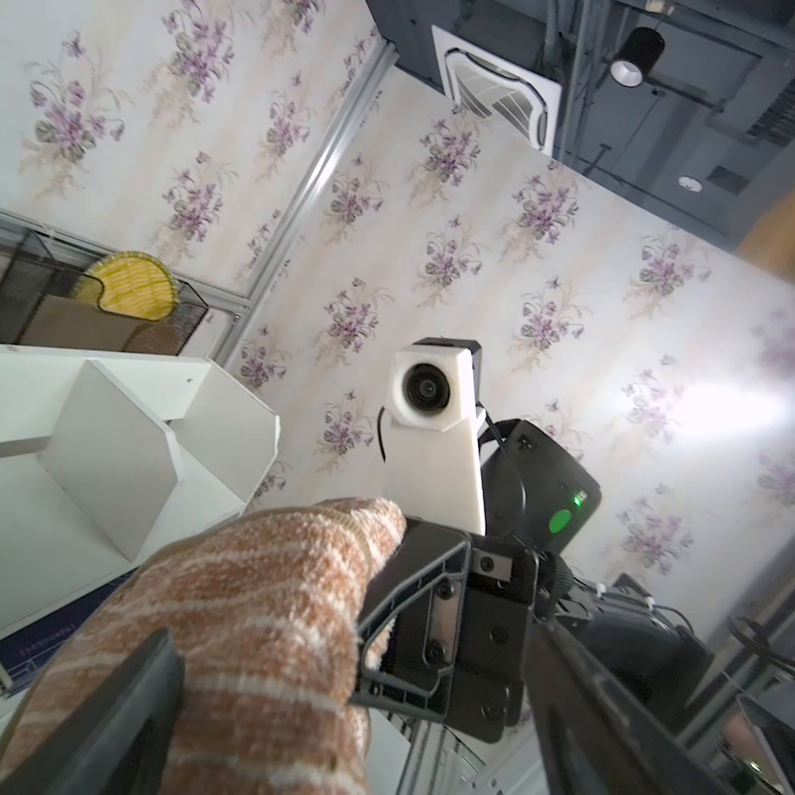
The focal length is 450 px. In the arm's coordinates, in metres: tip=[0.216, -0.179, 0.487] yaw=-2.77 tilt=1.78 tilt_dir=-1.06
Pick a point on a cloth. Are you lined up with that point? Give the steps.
Cloth: pixel (255, 621)
Spot straight below the gripper: (334, 679)
Error right in the image ≈ -0.020 m
Error up in the image ≈ 0.006 m
Image right, in the arm's axes = (cos(yaw), sin(yaw)) = (cos(-2.77), sin(-2.77)) = (-0.932, -0.363)
Image up, in the arm's axes = (-sin(yaw), cos(yaw)) = (0.363, -0.932)
Move = error right * image right + error up * image up = -0.020 * (-0.932, -0.363) + 0.006 * (0.363, -0.932) = (0.021, 0.002) m
Goal = tip + move = (0.216, -0.179) + (0.021, 0.002) = (0.237, -0.177) m
Length of the move = sqrt(0.021^2 + 0.002^2) = 0.021 m
Lined up (within 0.02 m)? 0.021 >= 0.02, so no
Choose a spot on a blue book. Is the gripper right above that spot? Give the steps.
Blue book: pixel (33, 647)
Spot straight below the gripper: (334, 679)
Error right in the image ≈ -0.109 m
Error up in the image ≈ 0.230 m
Image right, in the arm's axes = (cos(yaw), sin(yaw)) = (cos(-2.77), sin(-2.77)) = (-0.932, -0.363)
Image up, in the arm's axes = (-sin(yaw), cos(yaw)) = (0.363, -0.932)
Move = error right * image right + error up * image up = -0.109 * (-0.932, -0.363) + 0.230 * (0.363, -0.932) = (0.185, -0.175) m
Goal = tip + move = (0.216, -0.179) + (0.185, -0.175) = (0.401, -0.354) m
Length of the move = sqrt(0.185^2 + (-0.175)^2) = 0.255 m
Lined up (within 0.02 m)? 0.255 >= 0.02, so no
